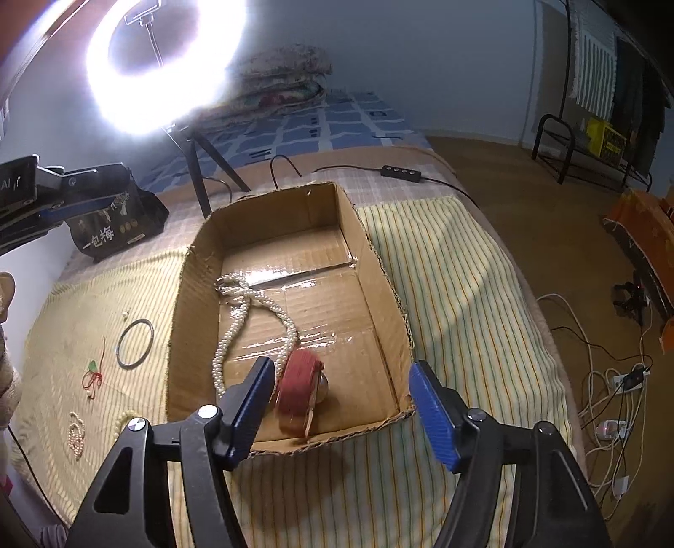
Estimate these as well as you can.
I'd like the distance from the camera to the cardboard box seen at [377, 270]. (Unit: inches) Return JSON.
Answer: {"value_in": 8.1}
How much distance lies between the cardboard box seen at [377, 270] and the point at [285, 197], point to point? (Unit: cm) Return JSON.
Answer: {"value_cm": 16.0}
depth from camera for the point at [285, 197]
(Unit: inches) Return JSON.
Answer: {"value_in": 11.5}
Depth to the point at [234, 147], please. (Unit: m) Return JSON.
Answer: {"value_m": 0.687}
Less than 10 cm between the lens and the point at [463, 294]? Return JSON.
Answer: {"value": false}
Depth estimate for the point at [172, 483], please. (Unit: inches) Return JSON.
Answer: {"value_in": 6.1}
